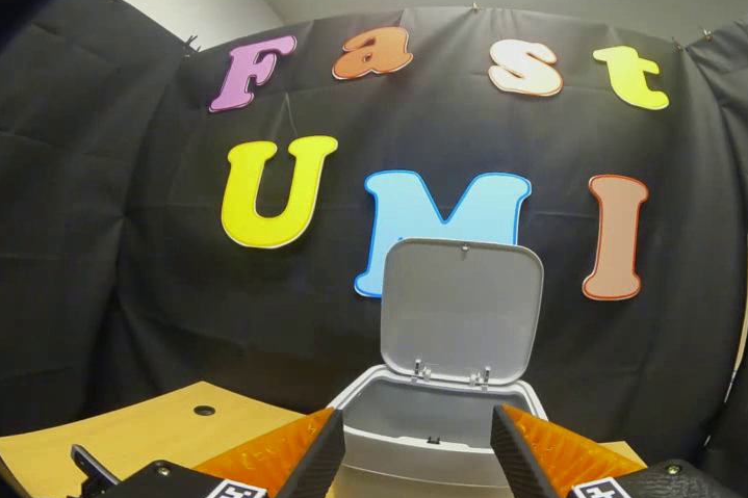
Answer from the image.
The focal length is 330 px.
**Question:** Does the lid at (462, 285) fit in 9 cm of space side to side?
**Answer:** nope

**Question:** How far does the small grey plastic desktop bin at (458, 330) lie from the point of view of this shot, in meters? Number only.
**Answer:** 0.403

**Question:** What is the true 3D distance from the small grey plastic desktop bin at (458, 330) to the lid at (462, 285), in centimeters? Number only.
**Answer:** 6.5

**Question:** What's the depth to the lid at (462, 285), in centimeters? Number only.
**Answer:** 39.3

